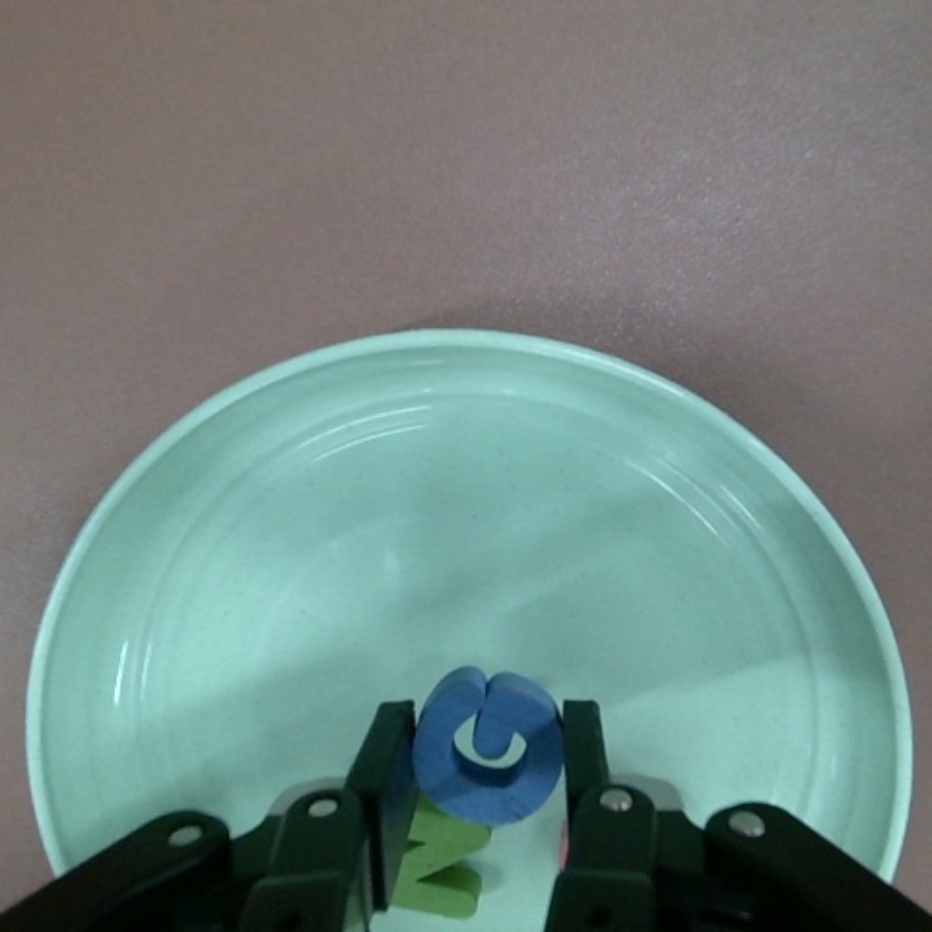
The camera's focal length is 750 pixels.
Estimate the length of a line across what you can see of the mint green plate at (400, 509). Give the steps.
True size ≈ 17.7 cm
Opposite edges: (50, 598), (879, 605)
Apparent size = √((879 − 50)² + (605 − 598)²) = 829 px
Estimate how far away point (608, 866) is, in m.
0.097
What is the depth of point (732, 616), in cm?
17.9
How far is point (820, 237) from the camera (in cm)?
17.0
